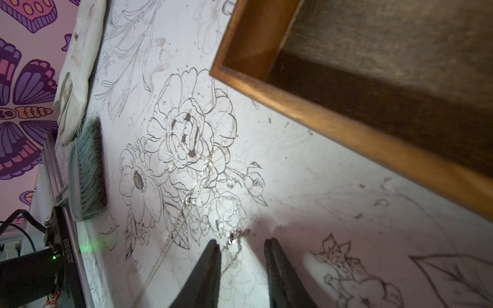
Q1. Should you shift left or right to be lined up with the green brush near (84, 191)?
Options: left | right
A1. left

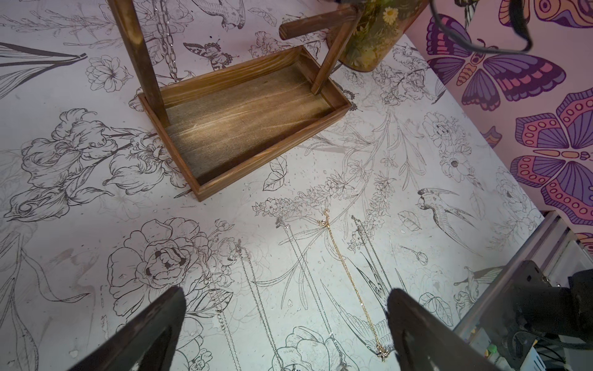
Q2. Should you shift left or right to be lined up with the jewelry display stand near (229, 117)?
Options: left | right
A2. left

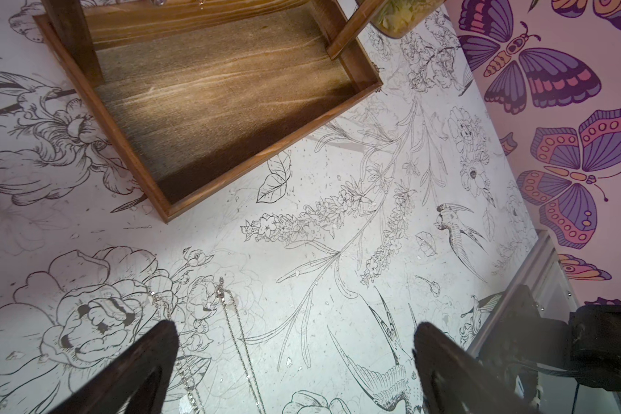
Q3. Should you shift left or right to be lined up with the tray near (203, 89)?
Options: right | left
A3. left

